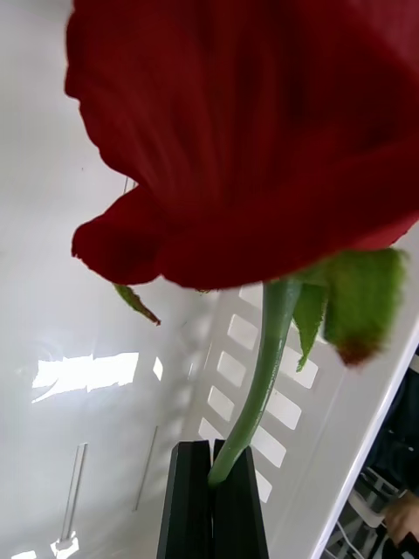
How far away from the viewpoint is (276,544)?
0.176m

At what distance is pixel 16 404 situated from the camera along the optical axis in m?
0.157

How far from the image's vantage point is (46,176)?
131 millimetres

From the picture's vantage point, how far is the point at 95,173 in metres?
0.141

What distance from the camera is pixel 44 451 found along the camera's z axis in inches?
6.93

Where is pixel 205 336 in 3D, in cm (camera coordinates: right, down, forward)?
(0.0, 3.5, 21.5)

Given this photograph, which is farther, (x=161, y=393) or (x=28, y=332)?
(x=161, y=393)

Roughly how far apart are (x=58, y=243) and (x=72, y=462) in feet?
0.415

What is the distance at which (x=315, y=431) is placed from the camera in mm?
165

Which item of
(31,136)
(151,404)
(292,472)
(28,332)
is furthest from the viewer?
(151,404)

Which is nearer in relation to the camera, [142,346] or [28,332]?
[28,332]

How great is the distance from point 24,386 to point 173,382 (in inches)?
3.40

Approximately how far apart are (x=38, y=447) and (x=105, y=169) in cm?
14.1

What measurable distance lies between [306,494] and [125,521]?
14.2 centimetres

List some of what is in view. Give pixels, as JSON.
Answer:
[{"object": "rose", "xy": [254, 140]}]

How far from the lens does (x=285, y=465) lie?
6.82 inches

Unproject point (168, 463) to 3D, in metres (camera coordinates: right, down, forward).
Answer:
(-0.026, 0.128, 0.240)

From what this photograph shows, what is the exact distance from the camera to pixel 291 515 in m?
0.172
